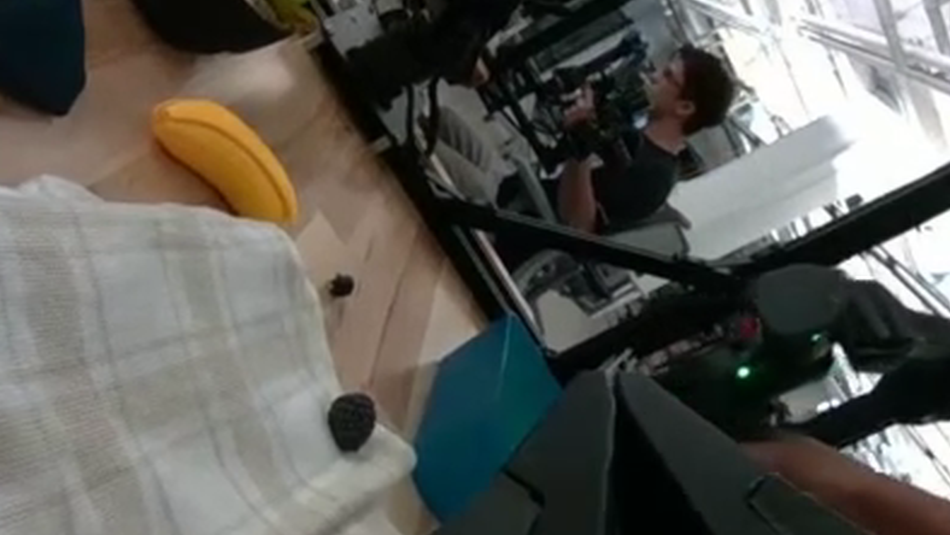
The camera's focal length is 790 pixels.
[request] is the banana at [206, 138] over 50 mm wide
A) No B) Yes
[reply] A) No
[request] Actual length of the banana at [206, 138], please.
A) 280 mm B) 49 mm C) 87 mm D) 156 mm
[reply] C) 87 mm
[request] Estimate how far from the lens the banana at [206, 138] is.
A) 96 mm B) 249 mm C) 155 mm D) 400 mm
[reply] D) 400 mm
